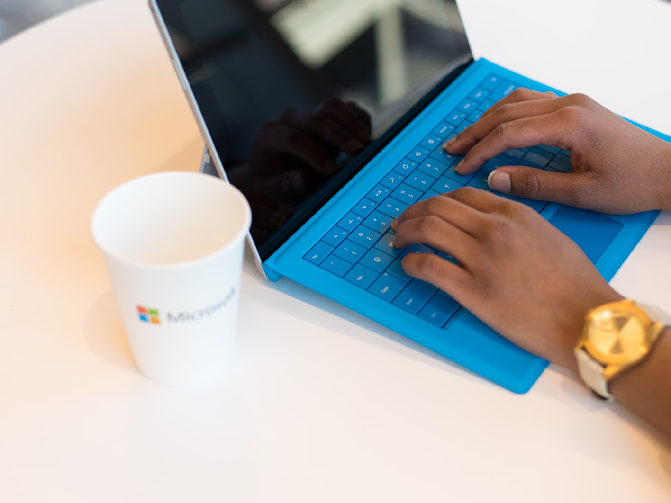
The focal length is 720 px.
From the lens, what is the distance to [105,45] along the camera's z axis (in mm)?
968

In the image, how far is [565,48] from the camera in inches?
39.8

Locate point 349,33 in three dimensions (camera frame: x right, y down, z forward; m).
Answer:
(0.02, -0.25, 0.82)

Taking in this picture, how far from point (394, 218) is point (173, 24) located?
285 mm

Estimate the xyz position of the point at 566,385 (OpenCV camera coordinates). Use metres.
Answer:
(0.20, 0.12, 0.62)

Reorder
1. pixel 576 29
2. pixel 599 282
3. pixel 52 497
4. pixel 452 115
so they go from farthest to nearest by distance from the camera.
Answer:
pixel 576 29 > pixel 452 115 > pixel 599 282 > pixel 52 497

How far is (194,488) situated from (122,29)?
689mm

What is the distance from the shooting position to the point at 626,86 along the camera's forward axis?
0.95 metres

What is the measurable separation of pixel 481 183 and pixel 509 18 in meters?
0.39

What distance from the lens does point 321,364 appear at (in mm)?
637

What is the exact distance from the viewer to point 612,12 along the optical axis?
3.50 ft

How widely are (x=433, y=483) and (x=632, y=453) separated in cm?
16

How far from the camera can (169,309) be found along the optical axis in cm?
53

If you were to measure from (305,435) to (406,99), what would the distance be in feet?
1.47

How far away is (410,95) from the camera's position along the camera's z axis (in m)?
0.87

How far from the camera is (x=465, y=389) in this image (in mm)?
617

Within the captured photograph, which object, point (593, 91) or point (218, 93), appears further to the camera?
point (593, 91)

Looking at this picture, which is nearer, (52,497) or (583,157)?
(52,497)

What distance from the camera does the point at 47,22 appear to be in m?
1.00

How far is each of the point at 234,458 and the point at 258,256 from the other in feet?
0.65

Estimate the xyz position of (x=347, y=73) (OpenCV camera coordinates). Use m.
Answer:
(0.01, -0.20, 0.81)

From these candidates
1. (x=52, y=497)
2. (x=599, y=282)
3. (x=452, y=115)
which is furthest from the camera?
(x=452, y=115)

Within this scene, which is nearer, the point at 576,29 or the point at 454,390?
the point at 454,390
